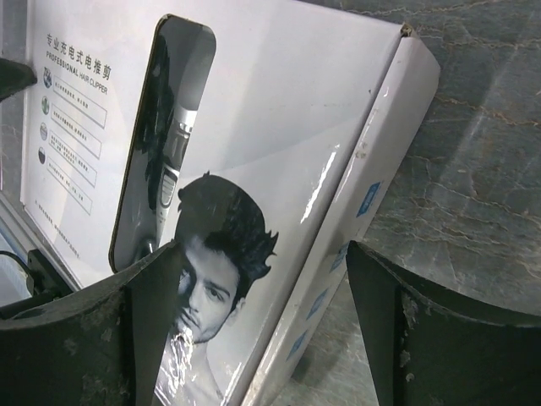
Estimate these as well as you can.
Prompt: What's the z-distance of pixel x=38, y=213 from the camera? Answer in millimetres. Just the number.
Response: 274

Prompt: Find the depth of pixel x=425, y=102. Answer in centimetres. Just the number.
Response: 14.2

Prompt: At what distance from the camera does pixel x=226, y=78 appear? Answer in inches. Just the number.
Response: 5.4

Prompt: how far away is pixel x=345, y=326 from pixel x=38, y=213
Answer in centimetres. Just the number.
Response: 25.9

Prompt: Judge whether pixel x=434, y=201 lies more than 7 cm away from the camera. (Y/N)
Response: Y

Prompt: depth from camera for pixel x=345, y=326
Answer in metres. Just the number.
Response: 0.194

